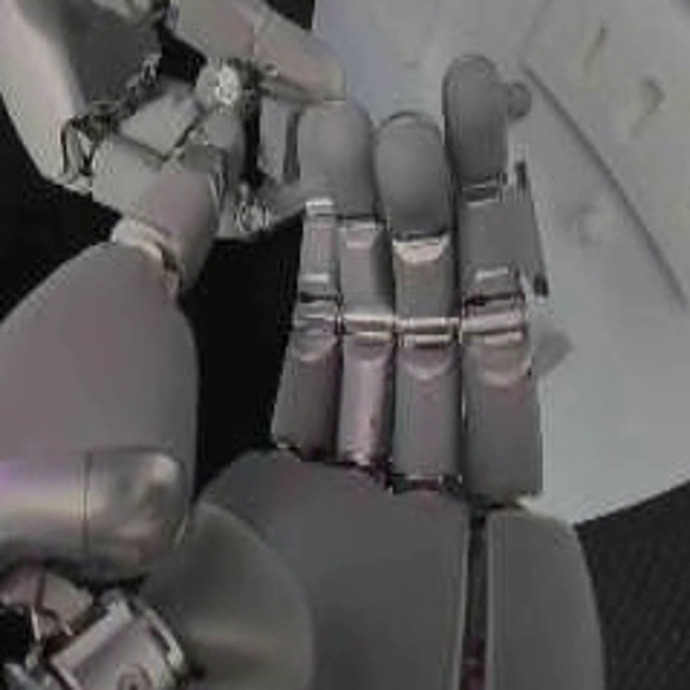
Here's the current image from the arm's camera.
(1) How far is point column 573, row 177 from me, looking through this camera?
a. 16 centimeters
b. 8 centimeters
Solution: a
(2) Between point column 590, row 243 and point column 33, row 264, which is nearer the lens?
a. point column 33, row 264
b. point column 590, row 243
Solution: b
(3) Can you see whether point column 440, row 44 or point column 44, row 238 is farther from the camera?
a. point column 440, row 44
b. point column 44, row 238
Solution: b
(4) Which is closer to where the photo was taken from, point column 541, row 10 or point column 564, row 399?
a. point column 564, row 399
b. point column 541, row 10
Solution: b
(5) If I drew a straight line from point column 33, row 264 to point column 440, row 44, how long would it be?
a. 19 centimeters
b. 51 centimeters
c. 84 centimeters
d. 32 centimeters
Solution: c
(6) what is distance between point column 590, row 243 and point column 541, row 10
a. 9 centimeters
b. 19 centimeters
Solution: a
